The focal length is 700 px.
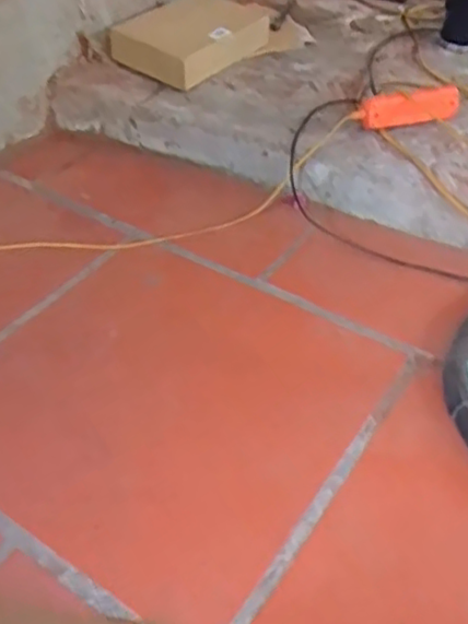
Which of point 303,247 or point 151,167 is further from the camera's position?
point 151,167

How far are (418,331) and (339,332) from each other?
0.152m

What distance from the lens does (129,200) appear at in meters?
1.292

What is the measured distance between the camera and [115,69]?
1.460 m

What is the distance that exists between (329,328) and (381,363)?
0.287ft

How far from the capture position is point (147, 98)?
141.9 cm

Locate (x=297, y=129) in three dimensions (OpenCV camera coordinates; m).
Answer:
(0.122, -0.348, 1.331)

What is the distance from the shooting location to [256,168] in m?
1.345

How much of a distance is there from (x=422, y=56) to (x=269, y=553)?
4.006 ft

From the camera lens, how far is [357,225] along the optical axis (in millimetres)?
1230

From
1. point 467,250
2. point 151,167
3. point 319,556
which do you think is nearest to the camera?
point 319,556

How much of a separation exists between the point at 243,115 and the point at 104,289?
477 millimetres

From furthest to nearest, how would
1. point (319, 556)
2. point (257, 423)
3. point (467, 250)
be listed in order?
1. point (467, 250)
2. point (257, 423)
3. point (319, 556)

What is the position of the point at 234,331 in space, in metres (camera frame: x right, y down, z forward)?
(0.000, 0.028, 1.042)

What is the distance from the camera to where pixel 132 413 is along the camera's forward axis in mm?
976

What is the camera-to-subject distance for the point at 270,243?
47.49 inches

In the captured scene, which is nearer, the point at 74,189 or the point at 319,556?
the point at 319,556

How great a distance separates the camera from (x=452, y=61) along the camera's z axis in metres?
1.601

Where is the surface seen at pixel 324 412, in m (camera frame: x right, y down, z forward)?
(0.115, 0.129, 0.926)

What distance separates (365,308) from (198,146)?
19.18 inches

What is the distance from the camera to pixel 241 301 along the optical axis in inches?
43.03

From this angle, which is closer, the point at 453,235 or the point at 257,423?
the point at 257,423

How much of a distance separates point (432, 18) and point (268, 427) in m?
1.319
